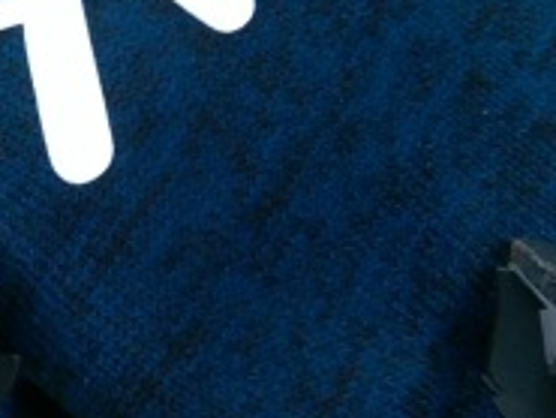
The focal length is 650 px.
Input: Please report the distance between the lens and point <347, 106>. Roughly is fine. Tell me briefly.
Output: 4 inches or so.
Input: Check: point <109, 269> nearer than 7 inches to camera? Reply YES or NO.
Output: YES
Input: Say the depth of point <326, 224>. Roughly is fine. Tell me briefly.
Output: Maybe 4 inches.
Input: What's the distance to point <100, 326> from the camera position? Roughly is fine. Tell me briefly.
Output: Looks like 4 inches.
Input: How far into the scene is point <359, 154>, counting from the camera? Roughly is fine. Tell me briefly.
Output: It's roughly 4 inches from the lens.
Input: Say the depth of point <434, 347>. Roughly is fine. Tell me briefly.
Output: Close to 4 inches.
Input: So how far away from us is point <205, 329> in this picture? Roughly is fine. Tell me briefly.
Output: Around 4 inches.
